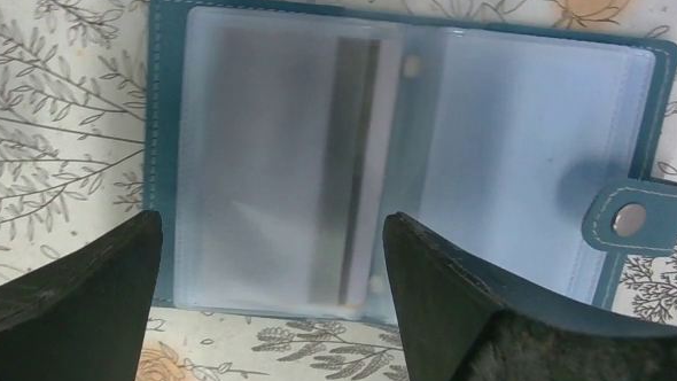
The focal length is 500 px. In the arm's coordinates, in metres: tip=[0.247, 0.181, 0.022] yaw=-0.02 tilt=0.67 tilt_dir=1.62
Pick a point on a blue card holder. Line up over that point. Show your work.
Blue card holder: at (339, 116)
Where the gripper would land: (275, 207)
Gap right in the image ≈ 0.020 m
Gap up in the image ≈ 0.030 m
Image right, in the arm's axes = (cos(yaw), sin(yaw)) = (cos(-0.02), sin(-0.02)) = (1.000, -0.020)
Image up, in the arm's axes = (-sin(yaw), cos(yaw)) = (0.020, 1.000)
Move = gap right · image right + gap up · image up = 0.020 · (1.000, -0.020) + 0.030 · (0.020, 1.000) = (0.021, 0.030) m
Goal = tip + move = (0.247, 0.181) + (0.021, 0.030) = (0.268, 0.211) m
Distance to move = √(0.021² + 0.030²) = 0.037 m
Lined up to begin with (within 0.02 m)? 0.037 ≥ 0.02, so no
